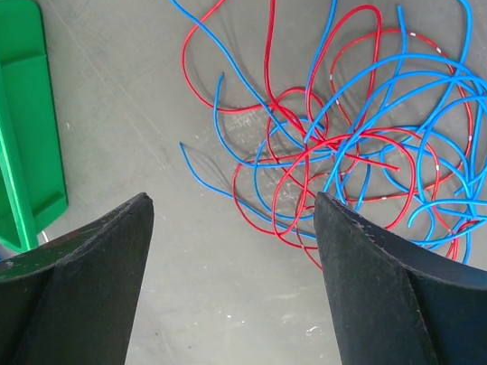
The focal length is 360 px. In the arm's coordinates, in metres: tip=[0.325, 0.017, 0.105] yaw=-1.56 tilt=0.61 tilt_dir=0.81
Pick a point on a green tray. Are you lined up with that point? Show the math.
Green tray: at (16, 197)
Going straight down, the gripper lands at: (299, 125)
Error right in the image ≈ -0.221 m
Error up in the image ≈ -0.086 m
Image right, in the arm's axes = (cos(yaw), sin(yaw)) = (cos(-1.56), sin(-1.56)) = (0.011, -1.000)
Image up, in the arm's axes = (-sin(yaw), cos(yaw)) = (1.000, 0.011)
Move = error right · image right + error up · image up = -0.221 · (0.011, -1.000) + (-0.086) · (1.000, 0.011) = (-0.088, 0.220) m
Goal = tip + move = (0.325, 0.017) + (-0.088, 0.220) = (0.237, 0.237) m
Length of the move = √((-0.088)² + 0.220²) = 0.237 m
Lined up (within 0.02 m)? 0.237 ≥ 0.02, so no
